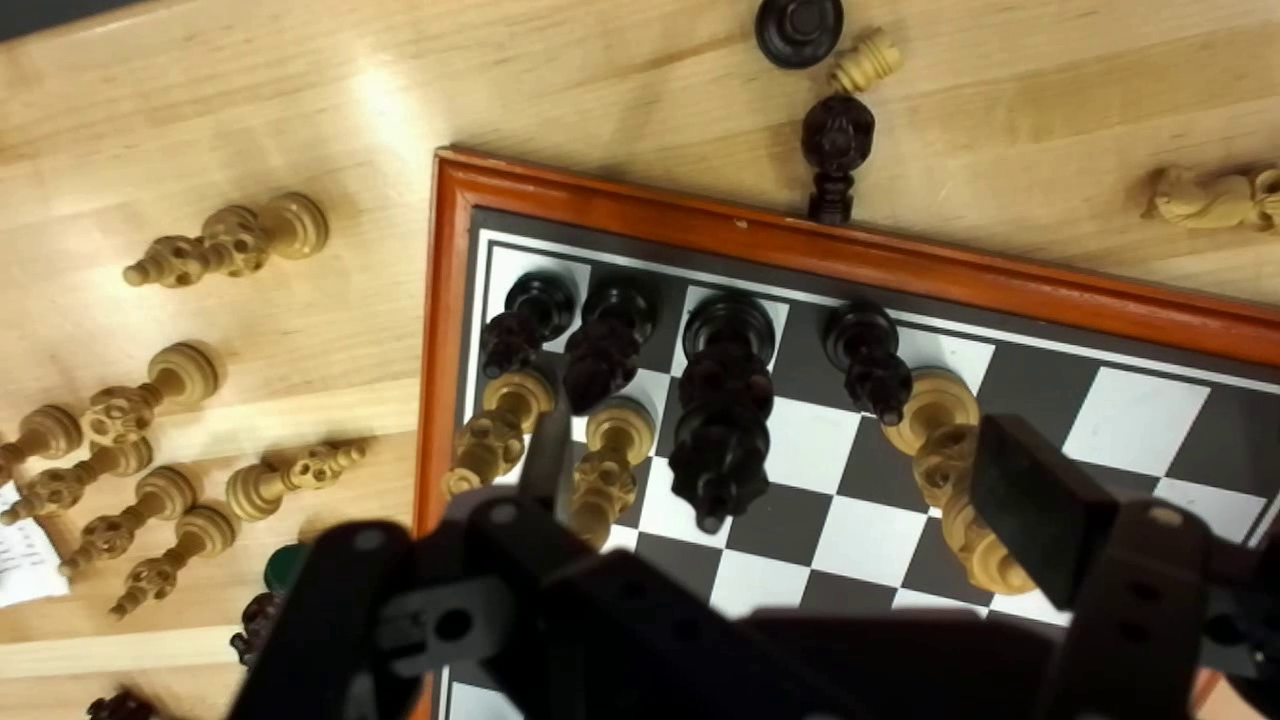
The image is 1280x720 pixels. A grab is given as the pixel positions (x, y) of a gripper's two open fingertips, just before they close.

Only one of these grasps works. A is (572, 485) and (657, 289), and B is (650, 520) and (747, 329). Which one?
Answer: B

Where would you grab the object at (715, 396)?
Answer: [[641, 425], [805, 443]]

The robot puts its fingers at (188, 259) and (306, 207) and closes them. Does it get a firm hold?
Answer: Yes

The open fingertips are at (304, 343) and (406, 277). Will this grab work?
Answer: No

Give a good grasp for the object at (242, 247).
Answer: [[225, 192], [273, 295]]

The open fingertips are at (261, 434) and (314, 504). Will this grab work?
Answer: Yes

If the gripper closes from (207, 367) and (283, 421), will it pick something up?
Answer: No

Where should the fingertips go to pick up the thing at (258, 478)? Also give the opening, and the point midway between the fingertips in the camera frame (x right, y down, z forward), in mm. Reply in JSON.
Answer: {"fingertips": [[291, 430], [323, 499]], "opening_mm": 40, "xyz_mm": [-165, 52, 363]}

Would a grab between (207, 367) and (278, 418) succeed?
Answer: No

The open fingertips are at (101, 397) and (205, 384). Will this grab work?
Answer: Yes

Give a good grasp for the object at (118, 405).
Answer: [[136, 345], [173, 445]]

